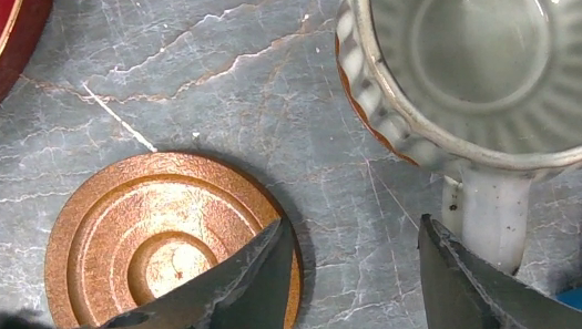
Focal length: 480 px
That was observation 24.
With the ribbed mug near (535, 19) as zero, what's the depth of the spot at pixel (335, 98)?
3.2 centimetres
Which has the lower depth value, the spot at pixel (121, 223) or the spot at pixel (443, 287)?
the spot at pixel (443, 287)
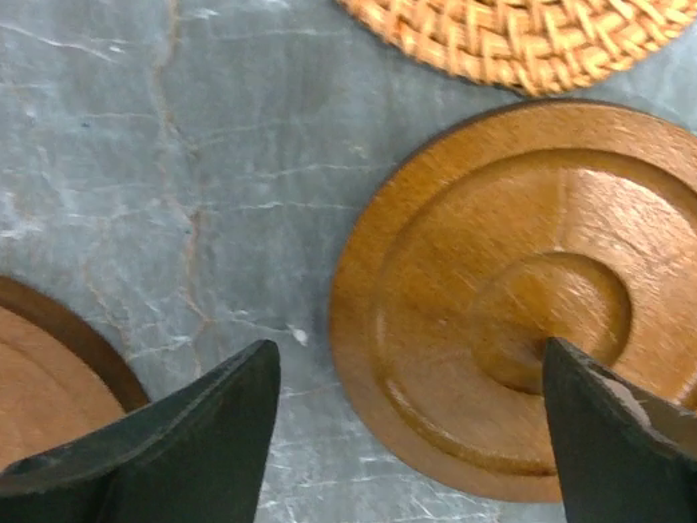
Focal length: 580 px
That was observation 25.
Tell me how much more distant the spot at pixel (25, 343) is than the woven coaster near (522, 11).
4.2 centimetres
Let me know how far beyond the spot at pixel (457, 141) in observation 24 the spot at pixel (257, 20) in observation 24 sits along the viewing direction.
9.4 centimetres
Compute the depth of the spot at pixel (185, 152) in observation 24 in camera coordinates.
20.6 centimetres
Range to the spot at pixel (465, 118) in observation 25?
13.0 centimetres
